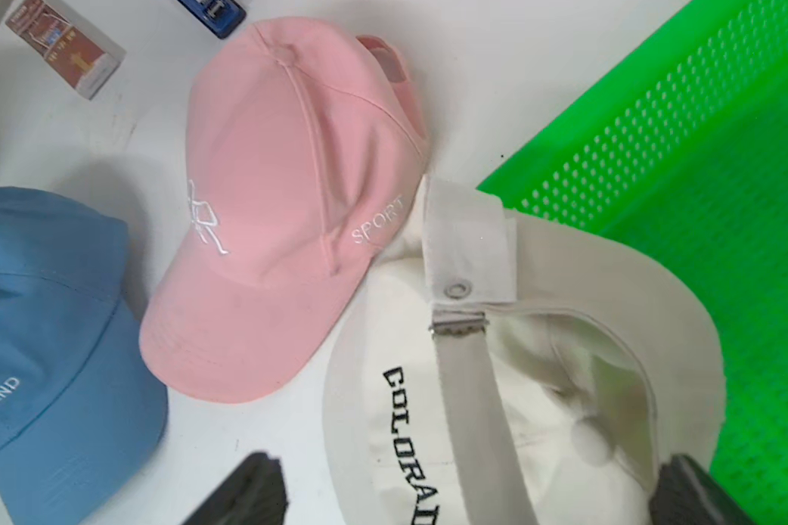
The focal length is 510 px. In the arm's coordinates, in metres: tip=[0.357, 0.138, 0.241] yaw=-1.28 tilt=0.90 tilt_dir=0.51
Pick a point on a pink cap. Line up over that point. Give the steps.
Pink cap: pixel (308, 132)
Spot straight below the gripper: (565, 447)
Offset right in the image ≈ -0.139 m
Offset up in the image ≈ 0.169 m
Image right, in the arm's axes = (cos(yaw), sin(yaw)) = (cos(-1.28), sin(-1.28)) = (0.287, -0.958)
Image up, in the arm's axes = (-sin(yaw), cos(yaw)) = (0.958, 0.287)
Move = offset right × image right + offset up × image up = -0.139 × (0.287, -0.958) + 0.169 × (0.958, 0.287) = (0.122, 0.182) m
Target = tip + move = (0.357, 0.138) + (0.122, 0.182) = (0.479, 0.320) m
Length of the move = √(0.122² + 0.182²) = 0.219 m
Lined up already (within 0.02 m)? 0.219 ≥ 0.02, so no
